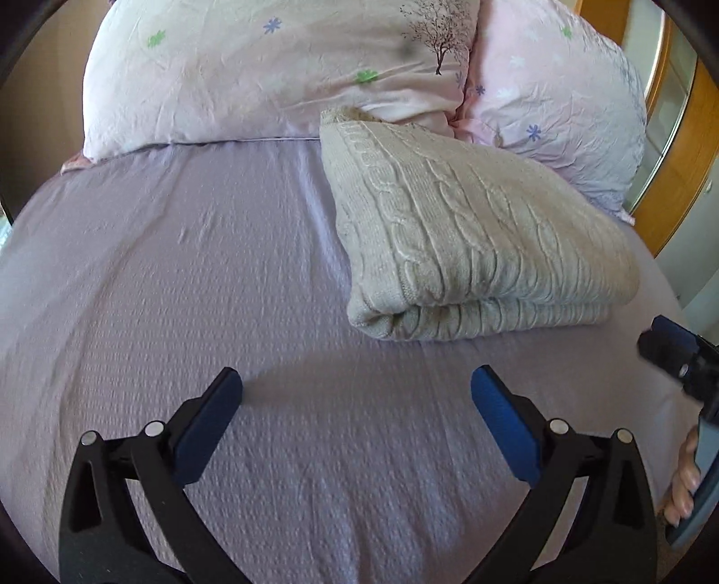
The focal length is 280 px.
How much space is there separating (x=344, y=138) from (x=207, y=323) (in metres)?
0.137

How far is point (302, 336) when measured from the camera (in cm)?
12.7

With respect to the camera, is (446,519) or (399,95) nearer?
(446,519)

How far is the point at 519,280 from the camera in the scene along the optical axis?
11.3cm

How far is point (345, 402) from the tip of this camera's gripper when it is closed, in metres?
0.023

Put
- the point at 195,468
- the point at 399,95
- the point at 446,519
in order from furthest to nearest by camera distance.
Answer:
the point at 399,95, the point at 446,519, the point at 195,468

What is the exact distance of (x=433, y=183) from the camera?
0.121 m

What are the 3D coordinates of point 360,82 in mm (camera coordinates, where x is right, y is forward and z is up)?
(2, 225, 220)

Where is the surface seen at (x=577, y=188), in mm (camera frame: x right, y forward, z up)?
(382, 344, 183)

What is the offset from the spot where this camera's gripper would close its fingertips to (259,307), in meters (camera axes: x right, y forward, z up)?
(-0.050, 0.003, 0.028)

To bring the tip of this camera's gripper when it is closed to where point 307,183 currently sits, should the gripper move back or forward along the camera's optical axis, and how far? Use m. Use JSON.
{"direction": "forward", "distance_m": 0.074}

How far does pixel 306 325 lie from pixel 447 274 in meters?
0.070

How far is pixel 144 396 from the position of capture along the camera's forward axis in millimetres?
92

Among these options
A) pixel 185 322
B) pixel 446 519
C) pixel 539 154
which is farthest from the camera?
pixel 539 154

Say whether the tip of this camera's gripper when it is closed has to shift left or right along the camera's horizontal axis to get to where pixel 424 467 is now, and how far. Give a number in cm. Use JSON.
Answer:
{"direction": "right", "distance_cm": 2.8}

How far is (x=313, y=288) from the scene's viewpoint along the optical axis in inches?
5.72

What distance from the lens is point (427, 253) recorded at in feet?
0.336

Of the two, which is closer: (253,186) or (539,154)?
(253,186)

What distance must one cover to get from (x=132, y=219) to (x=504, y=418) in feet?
0.862

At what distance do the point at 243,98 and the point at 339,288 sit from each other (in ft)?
0.759

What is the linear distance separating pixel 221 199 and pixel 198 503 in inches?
7.59

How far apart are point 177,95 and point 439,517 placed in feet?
1.277

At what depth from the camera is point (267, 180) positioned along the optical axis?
20.2cm

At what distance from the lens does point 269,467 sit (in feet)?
0.293

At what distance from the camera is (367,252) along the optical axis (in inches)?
4.47

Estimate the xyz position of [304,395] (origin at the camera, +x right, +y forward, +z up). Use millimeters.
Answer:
(-23, 110, -44)

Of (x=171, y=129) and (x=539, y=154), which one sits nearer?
(x=171, y=129)
